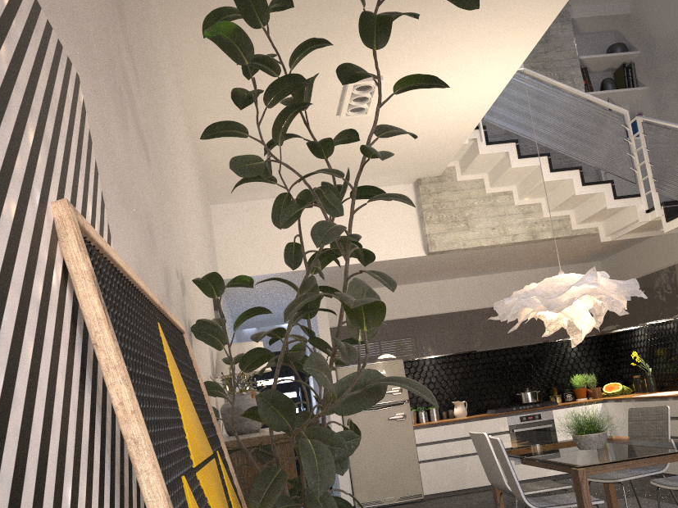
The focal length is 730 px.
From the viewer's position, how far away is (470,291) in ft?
32.3

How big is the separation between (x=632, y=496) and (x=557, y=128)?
12.0 feet

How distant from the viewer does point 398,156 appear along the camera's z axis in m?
7.13

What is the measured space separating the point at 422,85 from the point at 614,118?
5.45 metres

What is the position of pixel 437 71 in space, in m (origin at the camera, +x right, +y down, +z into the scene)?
(0.72, -1.32, 5.40)

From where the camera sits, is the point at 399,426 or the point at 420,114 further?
the point at 399,426

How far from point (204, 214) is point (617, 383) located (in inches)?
239

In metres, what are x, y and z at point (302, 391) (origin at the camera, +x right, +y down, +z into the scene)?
(-0.62, 2.32, 12.15)

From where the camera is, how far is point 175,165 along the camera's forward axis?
12.7 ft

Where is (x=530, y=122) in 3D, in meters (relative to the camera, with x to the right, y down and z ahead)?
(1.86, -1.28, 7.20)

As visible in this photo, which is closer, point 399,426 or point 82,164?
point 82,164

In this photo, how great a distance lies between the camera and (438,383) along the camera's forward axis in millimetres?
9501

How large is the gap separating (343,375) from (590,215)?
334 cm

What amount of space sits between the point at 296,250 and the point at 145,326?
1594 mm

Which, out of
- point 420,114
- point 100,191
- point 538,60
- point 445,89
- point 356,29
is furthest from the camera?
point 538,60

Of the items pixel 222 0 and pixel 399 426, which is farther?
pixel 399 426

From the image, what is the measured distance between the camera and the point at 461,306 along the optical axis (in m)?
9.77

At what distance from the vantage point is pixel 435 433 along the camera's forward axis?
8.77m

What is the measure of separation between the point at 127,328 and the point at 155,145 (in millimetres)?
1896

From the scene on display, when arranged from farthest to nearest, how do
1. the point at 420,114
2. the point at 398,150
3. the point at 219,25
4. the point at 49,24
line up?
the point at 398,150 → the point at 420,114 → the point at 219,25 → the point at 49,24

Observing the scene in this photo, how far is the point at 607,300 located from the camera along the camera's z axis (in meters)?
5.40

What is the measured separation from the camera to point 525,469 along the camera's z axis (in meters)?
8.78

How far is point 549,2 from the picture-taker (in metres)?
4.65
